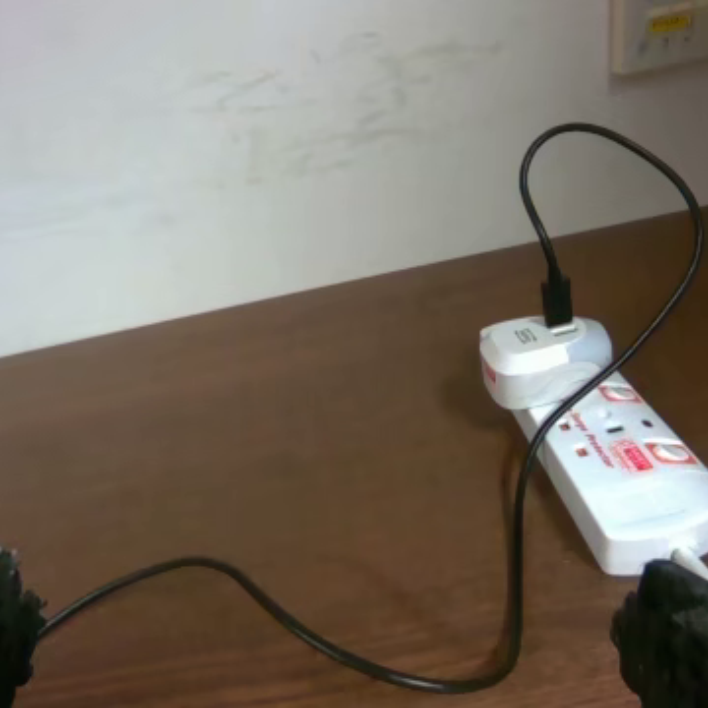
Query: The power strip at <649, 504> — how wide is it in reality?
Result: 9.5cm
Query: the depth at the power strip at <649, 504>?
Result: 28.4cm
